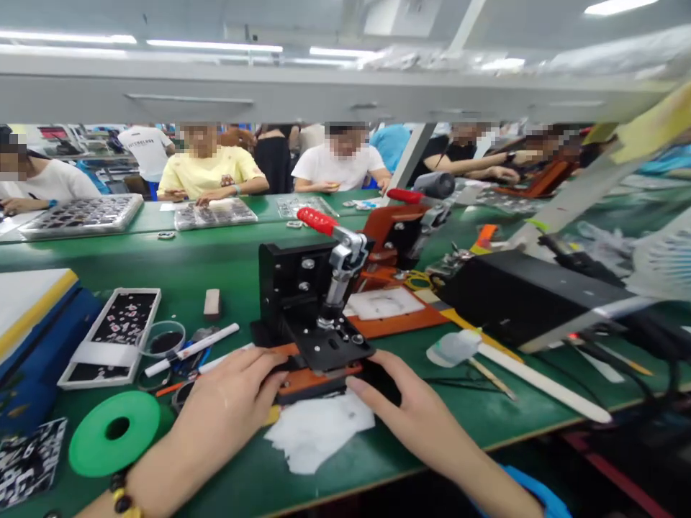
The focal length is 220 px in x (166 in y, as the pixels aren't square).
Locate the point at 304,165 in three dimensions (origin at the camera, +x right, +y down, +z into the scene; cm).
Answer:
(-20.8, -65.0, 117.6)

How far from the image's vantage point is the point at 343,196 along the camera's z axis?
1.146 meters

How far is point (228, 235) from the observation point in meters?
0.640

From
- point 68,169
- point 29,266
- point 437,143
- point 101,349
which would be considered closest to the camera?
point 101,349

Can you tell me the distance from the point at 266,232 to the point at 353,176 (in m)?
0.839

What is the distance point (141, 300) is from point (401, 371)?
1.435ft

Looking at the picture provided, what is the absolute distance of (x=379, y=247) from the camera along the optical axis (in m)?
0.367

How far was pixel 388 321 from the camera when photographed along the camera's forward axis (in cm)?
42.4

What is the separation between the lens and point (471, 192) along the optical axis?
46.67 inches

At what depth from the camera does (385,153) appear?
9.429ft

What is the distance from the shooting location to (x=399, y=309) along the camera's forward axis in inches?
17.63

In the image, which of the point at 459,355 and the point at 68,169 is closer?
the point at 459,355

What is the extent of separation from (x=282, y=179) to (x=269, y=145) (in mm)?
377

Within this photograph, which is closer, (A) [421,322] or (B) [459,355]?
(B) [459,355]

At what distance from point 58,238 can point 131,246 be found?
0.793ft

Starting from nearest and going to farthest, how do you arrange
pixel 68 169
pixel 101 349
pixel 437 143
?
pixel 101 349 < pixel 68 169 < pixel 437 143

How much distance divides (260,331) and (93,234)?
2.245 feet

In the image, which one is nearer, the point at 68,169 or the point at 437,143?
the point at 68,169

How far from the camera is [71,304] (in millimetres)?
213

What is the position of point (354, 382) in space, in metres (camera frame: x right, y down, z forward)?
(0.008, 0.181, 0.266)

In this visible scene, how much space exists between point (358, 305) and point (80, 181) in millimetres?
1205

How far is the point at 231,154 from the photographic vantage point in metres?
0.893

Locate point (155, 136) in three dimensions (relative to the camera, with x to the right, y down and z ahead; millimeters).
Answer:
(-1618, -1470, 1556)
